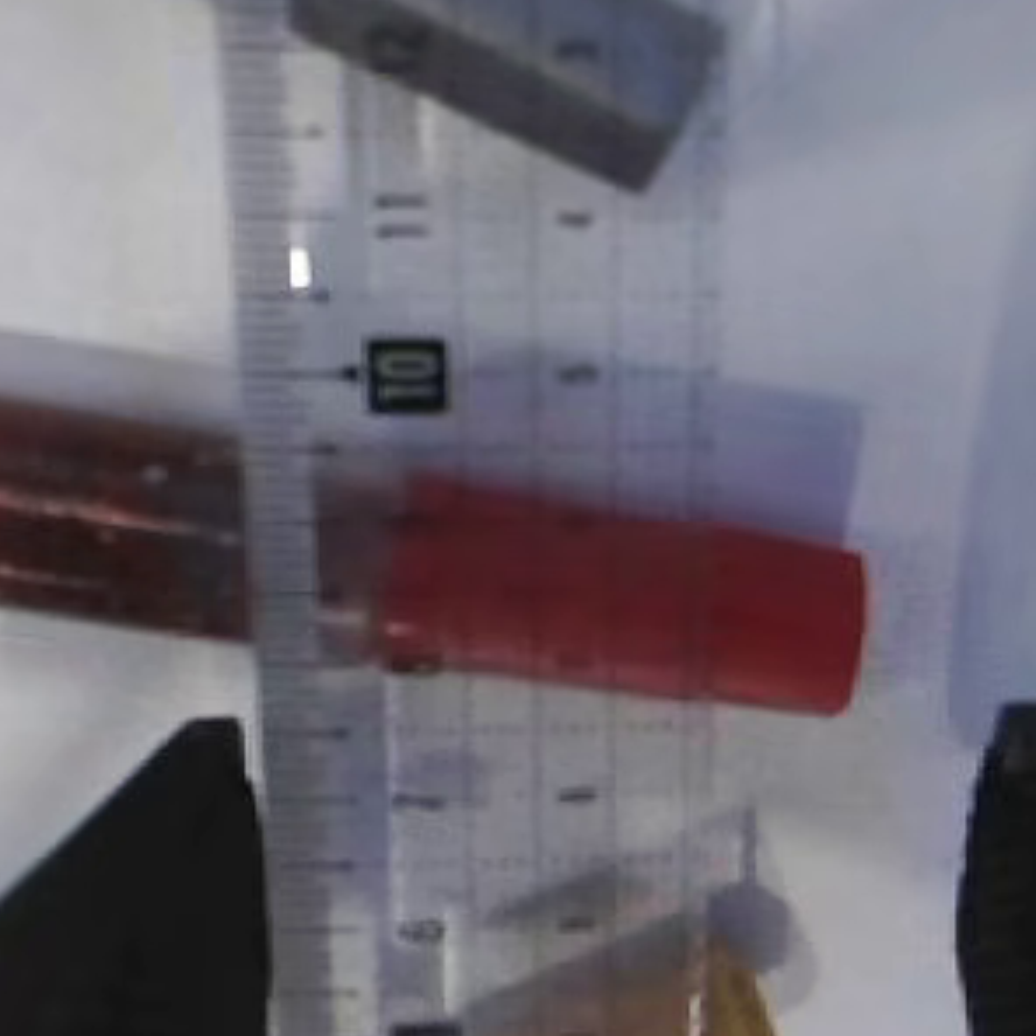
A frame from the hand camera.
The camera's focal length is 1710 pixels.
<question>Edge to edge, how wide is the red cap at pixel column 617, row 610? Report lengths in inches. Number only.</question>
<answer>0.5</answer>
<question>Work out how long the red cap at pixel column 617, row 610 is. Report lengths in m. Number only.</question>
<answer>0.033</answer>
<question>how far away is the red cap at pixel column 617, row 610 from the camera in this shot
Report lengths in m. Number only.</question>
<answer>0.118</answer>
